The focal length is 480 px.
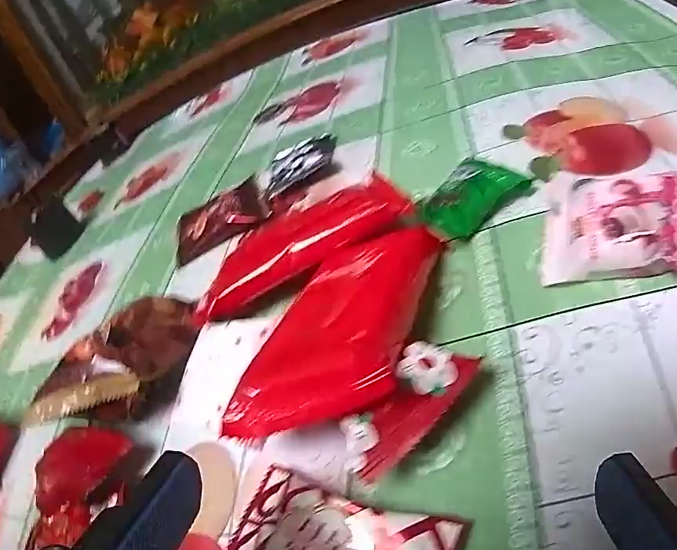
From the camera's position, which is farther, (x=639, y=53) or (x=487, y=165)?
(x=639, y=53)

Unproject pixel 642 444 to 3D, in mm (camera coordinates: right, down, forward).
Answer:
(84, 46, 109)

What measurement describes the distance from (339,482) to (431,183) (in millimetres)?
158

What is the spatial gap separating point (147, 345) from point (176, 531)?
133 mm

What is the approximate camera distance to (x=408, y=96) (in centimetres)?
34.4

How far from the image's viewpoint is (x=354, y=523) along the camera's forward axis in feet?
0.430

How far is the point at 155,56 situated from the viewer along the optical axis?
126.8 centimetres

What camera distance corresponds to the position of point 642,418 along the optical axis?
4.49 inches

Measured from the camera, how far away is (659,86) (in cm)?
23.2

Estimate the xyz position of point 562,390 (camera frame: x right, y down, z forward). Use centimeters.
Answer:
(6.8, 3.5, 13.3)

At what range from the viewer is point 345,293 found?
177 millimetres

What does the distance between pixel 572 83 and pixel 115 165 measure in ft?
1.913

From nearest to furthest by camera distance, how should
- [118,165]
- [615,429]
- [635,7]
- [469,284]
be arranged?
[615,429] → [469,284] → [635,7] → [118,165]

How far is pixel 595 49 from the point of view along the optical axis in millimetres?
296

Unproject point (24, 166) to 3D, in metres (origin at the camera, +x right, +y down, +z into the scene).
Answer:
(-1.100, -0.395, 1.398)

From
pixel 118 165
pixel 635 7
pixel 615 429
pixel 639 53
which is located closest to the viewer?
pixel 615 429

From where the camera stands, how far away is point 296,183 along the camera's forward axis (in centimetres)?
30.0

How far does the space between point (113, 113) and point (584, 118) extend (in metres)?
1.440

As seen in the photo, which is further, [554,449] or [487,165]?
[487,165]

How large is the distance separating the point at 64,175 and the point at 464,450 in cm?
164.6

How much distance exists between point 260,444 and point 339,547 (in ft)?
0.177

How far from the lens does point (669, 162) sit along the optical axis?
18.3 cm

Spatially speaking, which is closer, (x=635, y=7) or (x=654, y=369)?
(x=654, y=369)
